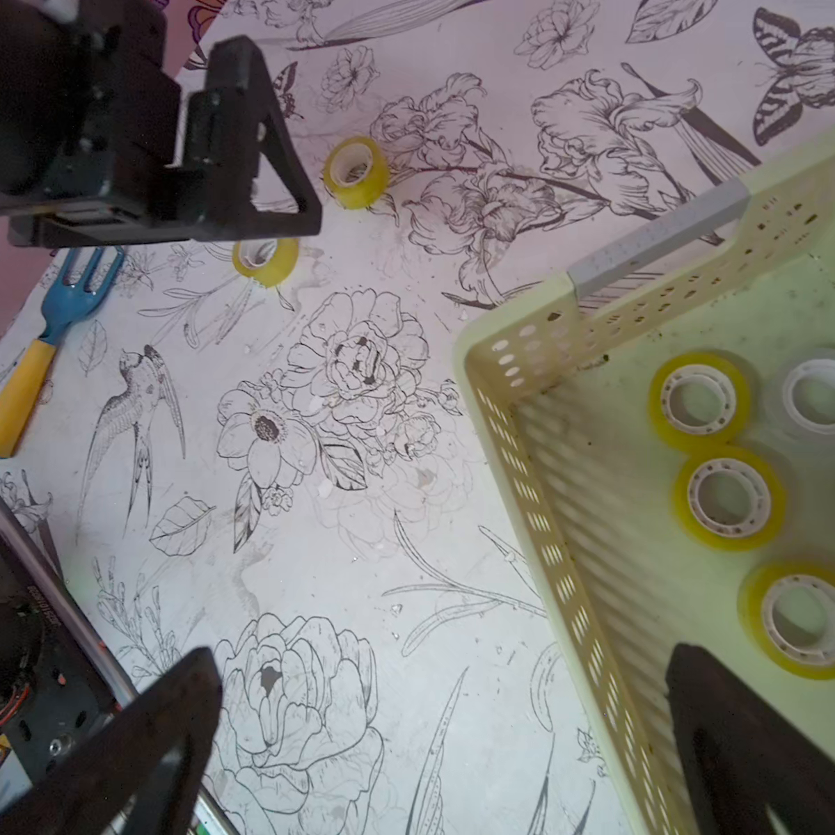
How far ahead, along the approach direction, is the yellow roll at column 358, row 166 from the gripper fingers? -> 34.9cm
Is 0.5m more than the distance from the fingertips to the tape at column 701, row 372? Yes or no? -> Yes
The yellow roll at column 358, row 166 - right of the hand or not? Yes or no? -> No
